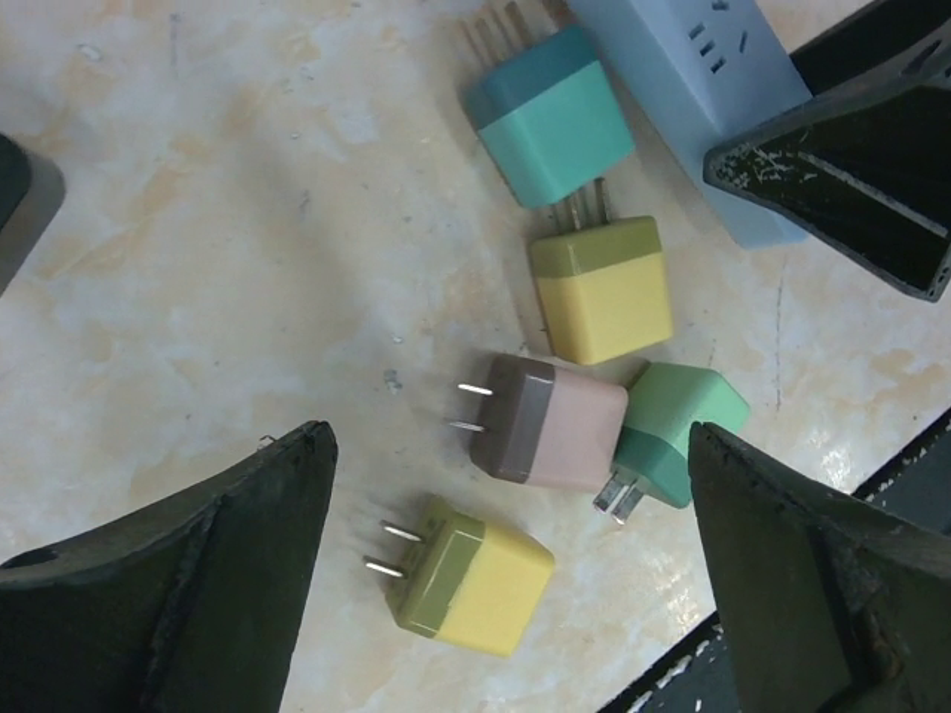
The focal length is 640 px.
If something were placed exactly halfway between the teal plug at x=544, y=112 and the light blue power strip, would it appear to the right of the teal plug at x=544, y=112? yes
After turning the picture upside down, would the light blue power strip end up nearer the top edge than the yellow plug at x=474, y=568? no
Is the light blue power strip closer to the image's right edge than to its left edge? yes
Trimming the image from the top edge downward, which of the yellow plug at x=474, y=568 or the light blue power strip stays visible longer? the yellow plug
